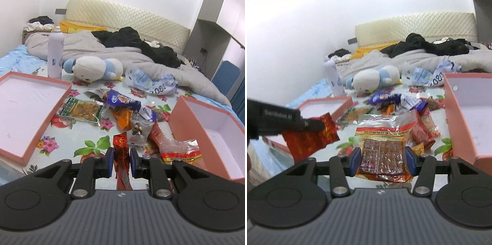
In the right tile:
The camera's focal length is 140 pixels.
Of the spot at (444, 12) and the spot at (269, 147), nearest the camera position is the spot at (269, 147).
Of the spot at (346, 24) and the spot at (420, 111), nearest the camera position is the spot at (420, 111).
Of the spot at (350, 41) and the spot at (414, 91), nearest the camera position is the spot at (414, 91).
The spot at (346, 24) and the spot at (350, 41) sit about 0.32 metres from each other.
The segment joining the spot at (414, 91) and the spot at (391, 34) has a length of 1.59 metres.
Straight-line distance, the spot at (420, 111) to the spot at (444, 12): 1.88 metres.
The spot at (391, 34) lies at roughly 1.69 metres from the camera.
